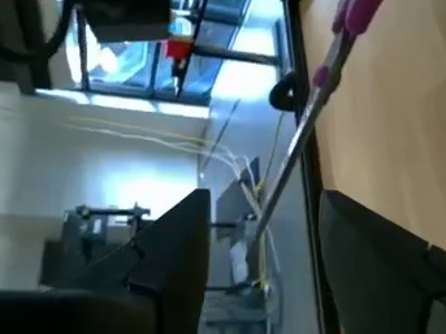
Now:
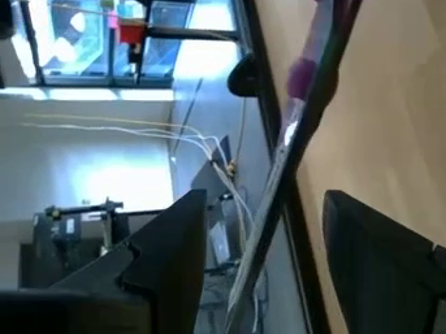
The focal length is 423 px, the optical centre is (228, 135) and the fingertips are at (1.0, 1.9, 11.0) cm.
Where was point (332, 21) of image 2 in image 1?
[340, 45]
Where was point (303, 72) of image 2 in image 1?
[321, 74]
